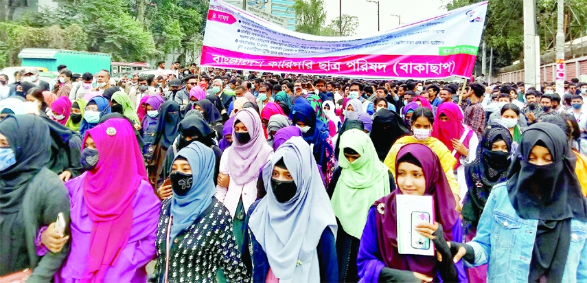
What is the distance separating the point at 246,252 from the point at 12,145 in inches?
51.8

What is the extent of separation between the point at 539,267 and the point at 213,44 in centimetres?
570

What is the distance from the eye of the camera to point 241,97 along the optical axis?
710cm

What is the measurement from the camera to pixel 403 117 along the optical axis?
7.60 meters

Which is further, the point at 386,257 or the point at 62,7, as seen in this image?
the point at 62,7

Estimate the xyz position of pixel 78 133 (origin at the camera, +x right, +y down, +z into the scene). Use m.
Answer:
(-2.09, -0.08, 5.02)

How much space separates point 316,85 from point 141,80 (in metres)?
3.63

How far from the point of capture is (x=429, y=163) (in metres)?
2.38

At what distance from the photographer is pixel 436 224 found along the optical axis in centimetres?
209

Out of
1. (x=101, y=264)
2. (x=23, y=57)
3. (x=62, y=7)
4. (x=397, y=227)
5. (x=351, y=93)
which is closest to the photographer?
(x=397, y=227)

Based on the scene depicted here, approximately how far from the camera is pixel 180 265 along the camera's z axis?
2.71 meters

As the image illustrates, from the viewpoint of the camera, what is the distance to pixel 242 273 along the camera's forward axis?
9.14ft

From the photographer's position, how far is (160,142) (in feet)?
19.0

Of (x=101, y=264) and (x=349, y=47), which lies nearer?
(x=101, y=264)

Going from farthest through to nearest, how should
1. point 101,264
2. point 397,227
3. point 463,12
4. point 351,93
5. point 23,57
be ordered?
point 23,57
point 351,93
point 463,12
point 101,264
point 397,227

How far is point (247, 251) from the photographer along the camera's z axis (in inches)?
111

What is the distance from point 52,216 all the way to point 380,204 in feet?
5.47

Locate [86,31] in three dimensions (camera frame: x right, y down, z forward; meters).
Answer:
(-10.52, -5.61, 26.25)

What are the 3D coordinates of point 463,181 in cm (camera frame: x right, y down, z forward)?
(152, 36, 461)

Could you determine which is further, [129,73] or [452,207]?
[129,73]

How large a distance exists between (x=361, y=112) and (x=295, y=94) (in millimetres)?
2670

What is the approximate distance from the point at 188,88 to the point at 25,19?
19941mm

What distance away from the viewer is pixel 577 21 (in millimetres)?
25344
